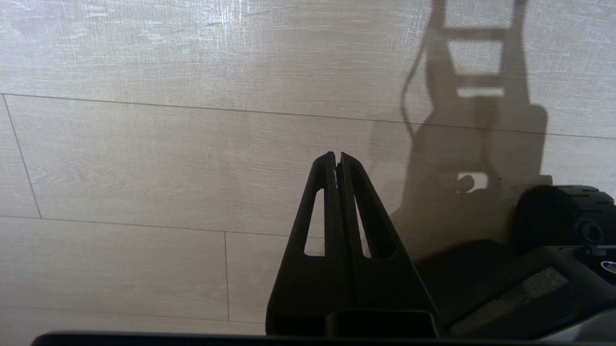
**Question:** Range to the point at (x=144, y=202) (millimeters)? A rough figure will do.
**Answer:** Estimated at 486 mm.

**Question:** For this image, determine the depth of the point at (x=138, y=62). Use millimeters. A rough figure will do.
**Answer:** Roughly 406 mm from the viewpoint.

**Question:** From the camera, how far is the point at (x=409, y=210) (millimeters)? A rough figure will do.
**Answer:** Roughly 484 mm.

